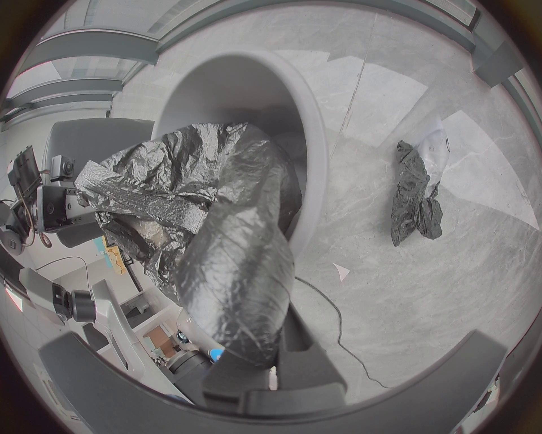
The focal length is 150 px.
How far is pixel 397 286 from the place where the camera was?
0.251 metres

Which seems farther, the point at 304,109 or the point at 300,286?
the point at 300,286

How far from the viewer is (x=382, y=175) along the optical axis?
0.763 feet

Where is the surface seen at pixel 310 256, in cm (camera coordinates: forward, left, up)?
(34.3, -9.8, -9.6)

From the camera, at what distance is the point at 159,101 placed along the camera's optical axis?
20.08 inches

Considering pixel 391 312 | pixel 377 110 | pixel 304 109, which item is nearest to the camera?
pixel 304 109

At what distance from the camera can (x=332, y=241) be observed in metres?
0.310

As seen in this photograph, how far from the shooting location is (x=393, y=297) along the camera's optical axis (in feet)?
0.855

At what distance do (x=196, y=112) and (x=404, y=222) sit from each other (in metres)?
0.337

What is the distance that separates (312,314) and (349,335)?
14.4cm

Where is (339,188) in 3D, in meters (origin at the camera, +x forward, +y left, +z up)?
(0.282, -0.143, 0.058)

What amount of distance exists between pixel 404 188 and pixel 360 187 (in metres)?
0.086

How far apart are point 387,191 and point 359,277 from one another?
202 millimetres

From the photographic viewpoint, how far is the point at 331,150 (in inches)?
10.71

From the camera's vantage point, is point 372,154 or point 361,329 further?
point 361,329

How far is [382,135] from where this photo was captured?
0.213 m

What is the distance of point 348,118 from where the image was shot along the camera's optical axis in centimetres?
23.6

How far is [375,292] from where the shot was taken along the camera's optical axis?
0.923ft

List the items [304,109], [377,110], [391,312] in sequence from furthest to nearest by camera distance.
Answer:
[391,312], [377,110], [304,109]

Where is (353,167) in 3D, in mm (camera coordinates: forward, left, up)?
(259, -166, 99)

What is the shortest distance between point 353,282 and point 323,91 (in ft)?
1.426

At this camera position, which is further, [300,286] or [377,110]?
[300,286]

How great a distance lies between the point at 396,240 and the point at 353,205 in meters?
0.110
